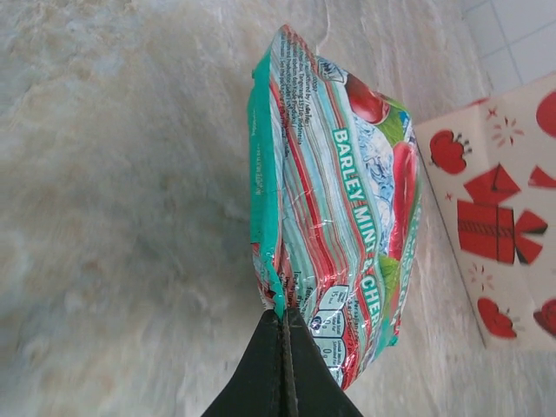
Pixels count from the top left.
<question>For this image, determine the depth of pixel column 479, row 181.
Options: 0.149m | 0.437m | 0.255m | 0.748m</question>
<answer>0.255m</answer>
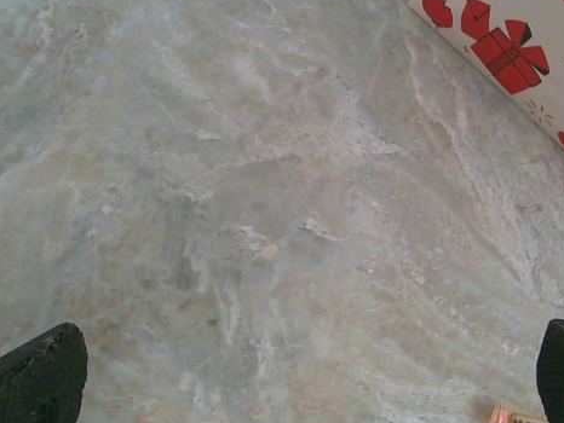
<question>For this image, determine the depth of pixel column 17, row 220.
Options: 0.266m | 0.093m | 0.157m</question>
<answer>0.266m</answer>
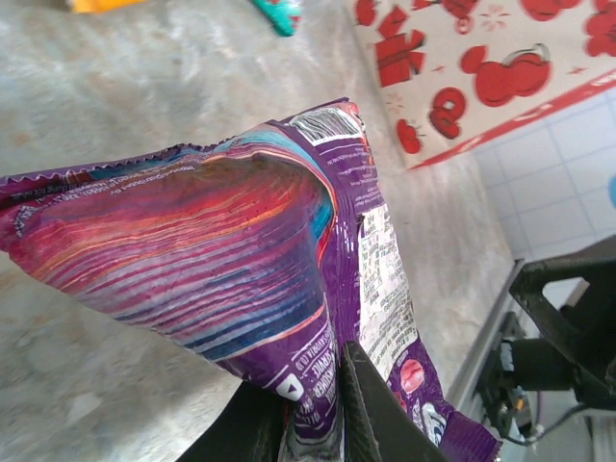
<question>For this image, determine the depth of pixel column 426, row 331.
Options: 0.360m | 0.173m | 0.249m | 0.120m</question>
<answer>0.360m</answer>
